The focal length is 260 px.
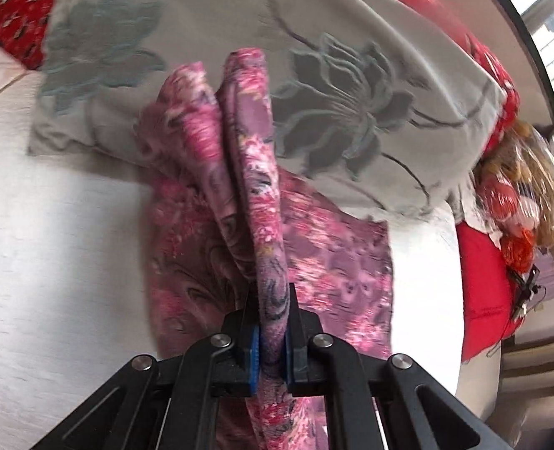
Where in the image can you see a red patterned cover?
(13, 14)

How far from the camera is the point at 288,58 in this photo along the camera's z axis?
0.640 ft

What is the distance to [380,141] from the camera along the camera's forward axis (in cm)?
26.6

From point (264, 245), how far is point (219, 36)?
0.194 meters

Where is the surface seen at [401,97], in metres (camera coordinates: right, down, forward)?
(0.133, -0.135, 0.225)

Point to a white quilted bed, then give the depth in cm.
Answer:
(54, 243), 18.4 cm

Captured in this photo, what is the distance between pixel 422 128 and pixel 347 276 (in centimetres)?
19.7

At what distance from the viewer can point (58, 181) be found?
0.670ft

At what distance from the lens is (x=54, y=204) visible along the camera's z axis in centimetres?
19.5

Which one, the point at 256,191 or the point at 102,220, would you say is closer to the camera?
the point at 256,191

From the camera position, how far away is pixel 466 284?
1.636ft

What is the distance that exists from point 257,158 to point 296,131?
17.7 centimetres

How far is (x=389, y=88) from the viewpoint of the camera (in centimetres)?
21.8

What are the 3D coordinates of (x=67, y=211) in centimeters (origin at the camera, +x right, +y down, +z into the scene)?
(-21.4, -1.4, 19.8)

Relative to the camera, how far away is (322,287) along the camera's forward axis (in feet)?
0.834

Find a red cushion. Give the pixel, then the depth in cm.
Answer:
(487, 285), 48.2 cm

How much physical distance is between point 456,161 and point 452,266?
0.717 feet

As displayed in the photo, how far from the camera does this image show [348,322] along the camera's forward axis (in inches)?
10.35

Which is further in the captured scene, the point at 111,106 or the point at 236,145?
the point at 111,106
